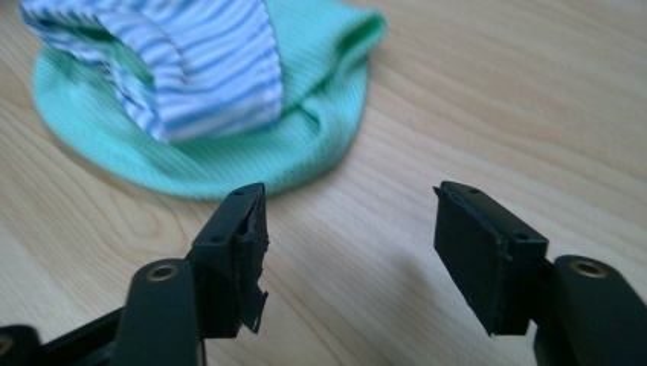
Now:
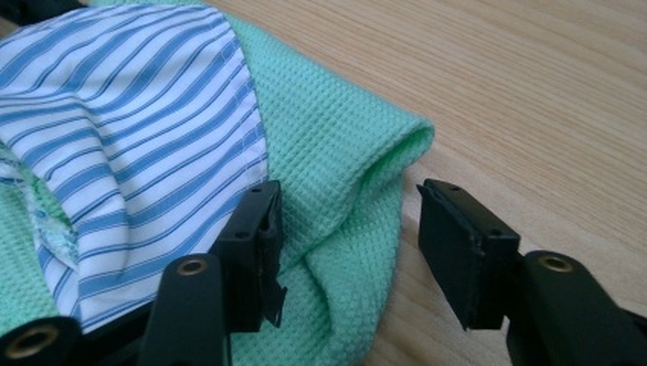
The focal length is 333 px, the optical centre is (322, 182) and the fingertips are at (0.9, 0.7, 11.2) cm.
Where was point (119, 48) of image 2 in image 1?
out of view
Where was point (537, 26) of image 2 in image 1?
out of view
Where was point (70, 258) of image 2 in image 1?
[144, 100]
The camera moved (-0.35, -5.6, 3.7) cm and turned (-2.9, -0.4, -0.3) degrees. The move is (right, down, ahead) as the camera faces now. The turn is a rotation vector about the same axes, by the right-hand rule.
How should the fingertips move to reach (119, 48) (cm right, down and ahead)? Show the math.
Same point in image 1: out of view, so can't triangulate
Depth ~ 11.0 cm
Right of the camera = (x - centre x) * depth / focal length = (119 - 322) * 11.0 / 333 = -6.7 cm
Down from the camera = (y - centre y) * depth / focal length = (48 - 182) * 11.0 / 333 = -4.4 cm
Offset = (right, down, depth) - fingertips = (-6.7, -4.4, 11.0) - (0.9, 0.7, 11.2) = (-7.6, -5.1, -0.2) cm
If I closed now, would that point be between the fingertips? no
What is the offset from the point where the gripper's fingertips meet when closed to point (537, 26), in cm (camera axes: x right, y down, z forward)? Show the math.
Same point in image 1: out of view, so can't triangulate
Depth ~ 15.4 cm
Right of the camera ~ 10.1 cm
Down from the camera ~ -7.3 cm
Offset = (right, down, depth) - fingertips = (10.1, -7.3, 15.4) - (0.9, 0.7, 11.2) = (9.2, -8.0, 4.2) cm
If I closed now, would that point be between the fingertips? no
